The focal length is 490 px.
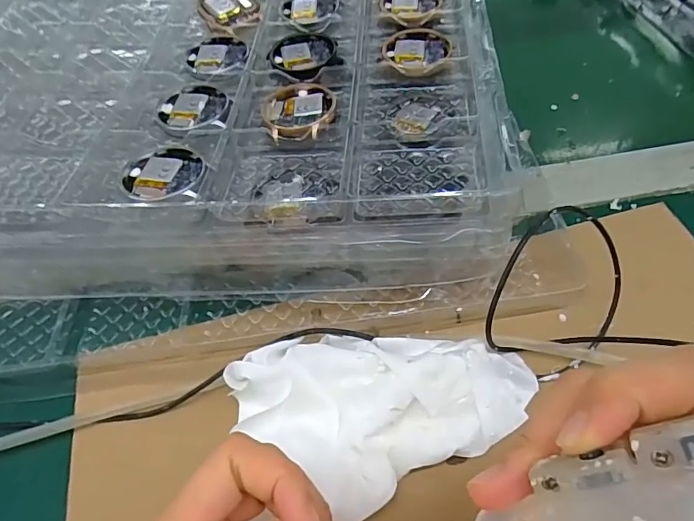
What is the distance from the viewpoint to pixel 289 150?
28.0cm

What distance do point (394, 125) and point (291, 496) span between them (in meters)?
0.205

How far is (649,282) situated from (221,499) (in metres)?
0.254

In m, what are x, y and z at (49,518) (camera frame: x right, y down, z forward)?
(-0.141, 0.123, 0.242)

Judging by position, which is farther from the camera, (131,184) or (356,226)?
(131,184)

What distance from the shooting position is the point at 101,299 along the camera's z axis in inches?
12.08

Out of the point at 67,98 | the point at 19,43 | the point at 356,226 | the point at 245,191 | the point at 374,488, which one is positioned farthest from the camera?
the point at 19,43

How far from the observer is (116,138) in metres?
0.298

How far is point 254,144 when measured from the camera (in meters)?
0.284

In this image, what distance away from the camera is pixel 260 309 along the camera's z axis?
0.292 m

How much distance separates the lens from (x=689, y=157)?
1.064 ft

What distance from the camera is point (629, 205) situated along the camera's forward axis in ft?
1.030

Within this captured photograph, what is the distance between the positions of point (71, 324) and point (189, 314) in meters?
0.070

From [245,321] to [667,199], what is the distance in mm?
283

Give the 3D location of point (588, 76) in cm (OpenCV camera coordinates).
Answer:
(20.4, -15.6, 40.2)

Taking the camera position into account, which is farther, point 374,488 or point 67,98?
point 67,98

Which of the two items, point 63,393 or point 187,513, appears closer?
point 187,513

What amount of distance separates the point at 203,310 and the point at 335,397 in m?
0.103

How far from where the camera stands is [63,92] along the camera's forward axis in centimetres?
33.4

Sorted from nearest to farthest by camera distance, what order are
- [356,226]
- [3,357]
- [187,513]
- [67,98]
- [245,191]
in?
[187,513], [356,226], [245,191], [3,357], [67,98]

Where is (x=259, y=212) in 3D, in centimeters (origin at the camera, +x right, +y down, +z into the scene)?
(-4.4, -2.5, 25.4)

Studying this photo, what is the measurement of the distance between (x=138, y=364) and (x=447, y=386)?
17.2cm

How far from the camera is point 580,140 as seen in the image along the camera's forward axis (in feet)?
1.187
